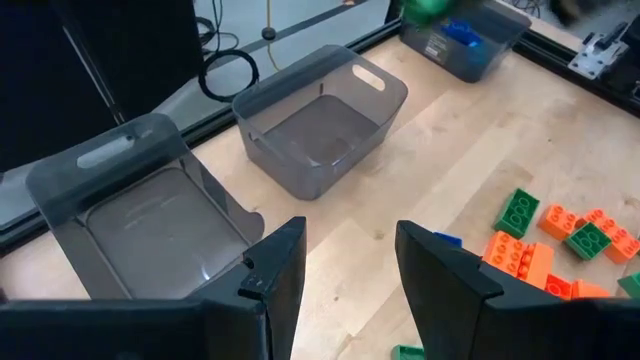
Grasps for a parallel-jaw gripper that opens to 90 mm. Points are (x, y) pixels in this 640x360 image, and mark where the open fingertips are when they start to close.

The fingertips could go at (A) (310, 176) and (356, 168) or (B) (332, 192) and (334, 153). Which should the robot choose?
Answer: B

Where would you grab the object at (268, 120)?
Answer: [[339, 151], [348, 186]]

